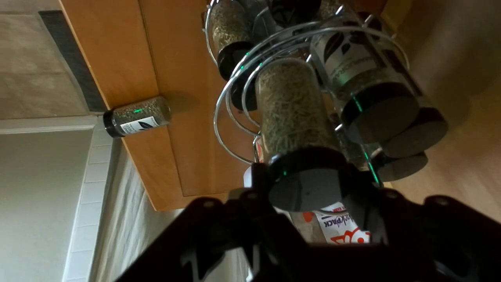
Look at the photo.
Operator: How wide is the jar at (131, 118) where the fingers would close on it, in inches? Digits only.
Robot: 1.7
